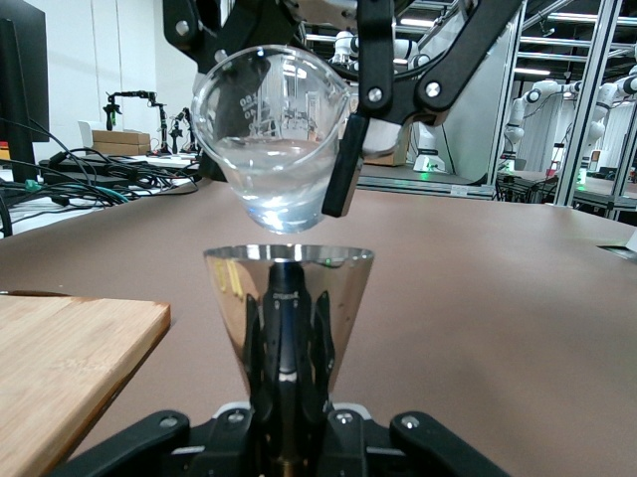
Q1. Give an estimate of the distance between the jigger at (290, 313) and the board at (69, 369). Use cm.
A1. 18.4 cm

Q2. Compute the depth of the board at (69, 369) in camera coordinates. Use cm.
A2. 21.7 cm

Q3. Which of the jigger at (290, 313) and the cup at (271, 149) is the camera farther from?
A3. the cup

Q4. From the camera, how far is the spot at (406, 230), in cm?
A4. 73.1 cm

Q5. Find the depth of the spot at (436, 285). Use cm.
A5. 44.7 cm

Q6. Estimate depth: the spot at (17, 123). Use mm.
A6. 763 mm

